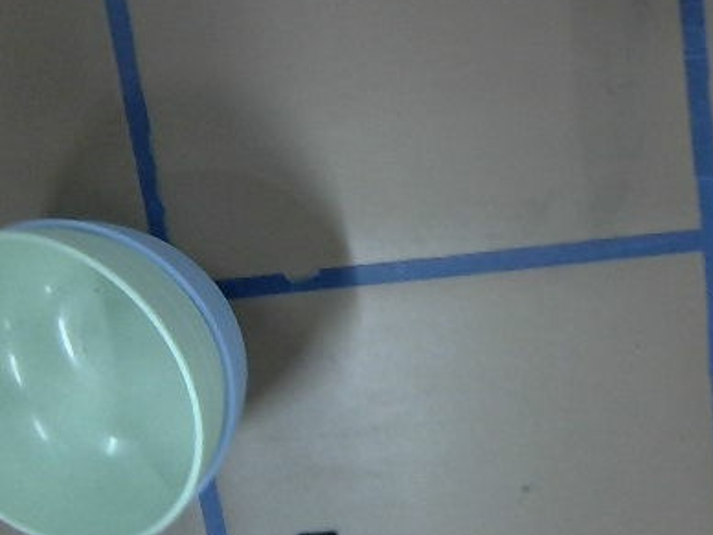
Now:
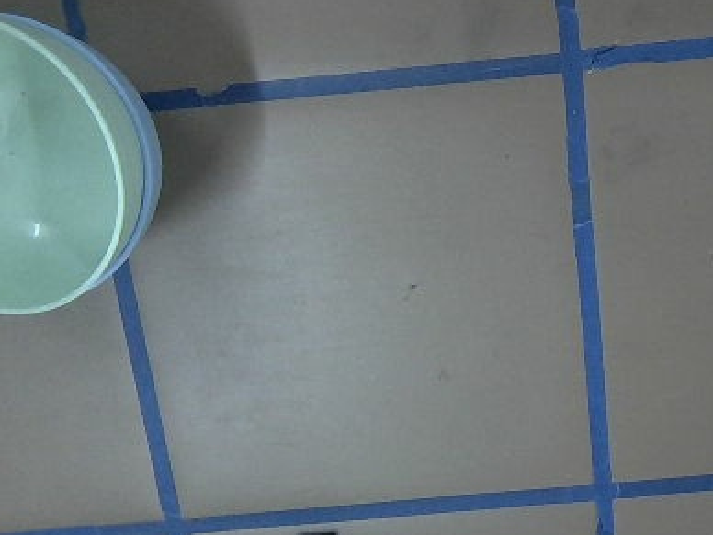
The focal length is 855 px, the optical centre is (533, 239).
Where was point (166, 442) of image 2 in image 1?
out of view
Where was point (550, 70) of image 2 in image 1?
[688, 248]
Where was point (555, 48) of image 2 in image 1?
[695, 224]
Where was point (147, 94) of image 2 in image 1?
[231, 282]
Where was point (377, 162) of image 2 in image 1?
[487, 352]
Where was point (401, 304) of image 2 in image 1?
[514, 509]
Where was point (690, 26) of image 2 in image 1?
out of view
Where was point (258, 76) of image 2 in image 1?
[352, 259]
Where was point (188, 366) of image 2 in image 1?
out of view
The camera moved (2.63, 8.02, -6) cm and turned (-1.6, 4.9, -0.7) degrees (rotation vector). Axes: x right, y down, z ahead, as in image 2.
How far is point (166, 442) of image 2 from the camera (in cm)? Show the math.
In image 1: out of view, so can't triangulate
Depth ≈ 48.0 cm
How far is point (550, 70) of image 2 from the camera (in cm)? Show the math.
In image 1: (688, 248)
Lens distortion: small
Without the rotation = (688, 248) rotated by (1.6, -4.9, 0.7) degrees = (613, 226)
Disparity in y = 226 − 70 = 156 px
Pixels from centre = 226 − 239 = -13 px
Depth = (focal length × move down − pixels from centre × move ahead) / disparity = (855 × 8.02 − (-13) × (-6)) / 156 = (6857.1 − 78) / 156 = 6779.1 / 156 = 43.5 cm
